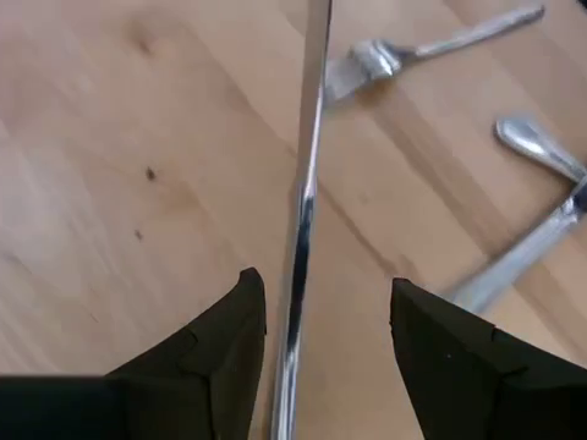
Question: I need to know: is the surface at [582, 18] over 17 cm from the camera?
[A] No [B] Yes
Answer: [B] Yes

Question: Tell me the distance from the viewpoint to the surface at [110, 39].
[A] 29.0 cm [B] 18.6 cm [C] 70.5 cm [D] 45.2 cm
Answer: [B] 18.6 cm

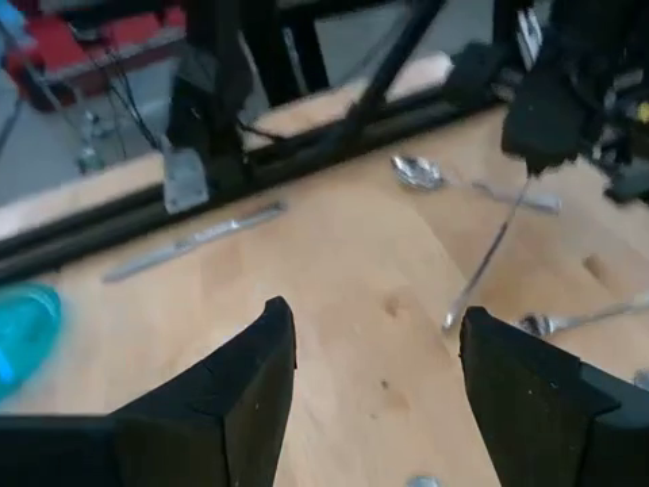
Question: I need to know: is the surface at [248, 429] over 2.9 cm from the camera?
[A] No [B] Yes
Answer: [B] Yes

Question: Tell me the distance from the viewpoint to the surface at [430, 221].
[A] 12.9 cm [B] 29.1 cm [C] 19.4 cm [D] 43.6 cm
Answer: [D] 43.6 cm

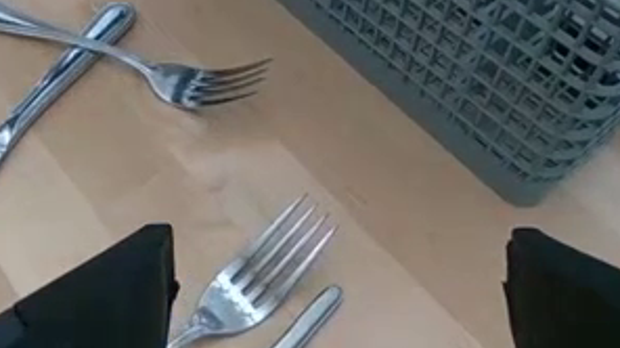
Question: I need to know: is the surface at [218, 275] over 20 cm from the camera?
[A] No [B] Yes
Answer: [B] Yes

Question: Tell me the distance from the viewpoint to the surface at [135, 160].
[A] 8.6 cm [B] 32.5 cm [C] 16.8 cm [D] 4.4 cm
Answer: [B] 32.5 cm

